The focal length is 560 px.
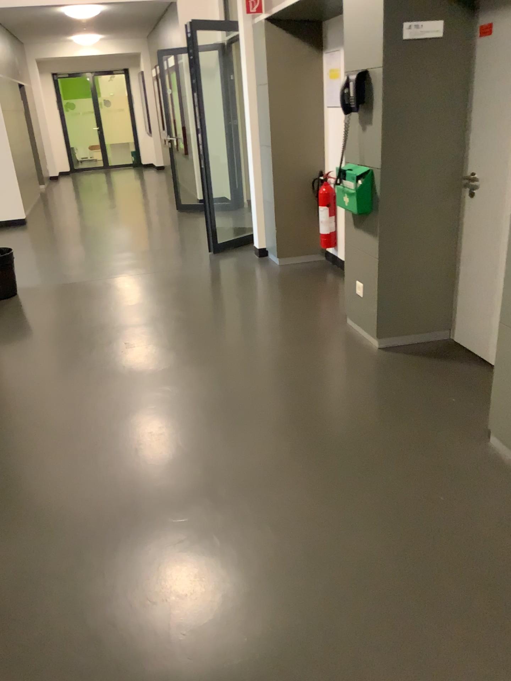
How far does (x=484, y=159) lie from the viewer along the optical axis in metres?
2.96

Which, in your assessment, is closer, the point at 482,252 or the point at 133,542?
the point at 133,542

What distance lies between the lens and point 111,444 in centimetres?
272

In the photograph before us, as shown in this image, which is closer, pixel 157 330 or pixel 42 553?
pixel 42 553

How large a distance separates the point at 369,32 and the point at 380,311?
1.54m

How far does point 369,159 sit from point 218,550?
7.55 ft

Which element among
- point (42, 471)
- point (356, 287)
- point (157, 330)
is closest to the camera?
point (42, 471)

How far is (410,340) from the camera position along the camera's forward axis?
3510mm

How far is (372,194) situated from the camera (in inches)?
127

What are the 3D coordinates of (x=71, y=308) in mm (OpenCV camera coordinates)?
(-1492, -200, 4609)

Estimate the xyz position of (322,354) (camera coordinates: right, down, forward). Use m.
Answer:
(0.42, 0.13, 3.50)

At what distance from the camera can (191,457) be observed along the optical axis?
2.58m

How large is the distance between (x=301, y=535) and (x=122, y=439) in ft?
3.59

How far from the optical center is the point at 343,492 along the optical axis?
7.45 feet

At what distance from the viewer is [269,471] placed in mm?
2443

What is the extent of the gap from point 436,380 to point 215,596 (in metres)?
1.79

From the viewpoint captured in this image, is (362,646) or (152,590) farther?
(152,590)

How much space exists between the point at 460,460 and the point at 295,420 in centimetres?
79

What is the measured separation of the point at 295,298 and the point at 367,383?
1.49m

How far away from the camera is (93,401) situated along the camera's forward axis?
10.3 ft

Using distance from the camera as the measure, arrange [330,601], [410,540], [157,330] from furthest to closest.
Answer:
[157,330]
[410,540]
[330,601]

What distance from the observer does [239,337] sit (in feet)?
12.5

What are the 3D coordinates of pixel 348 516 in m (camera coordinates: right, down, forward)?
(0.36, 0.69, 2.14)
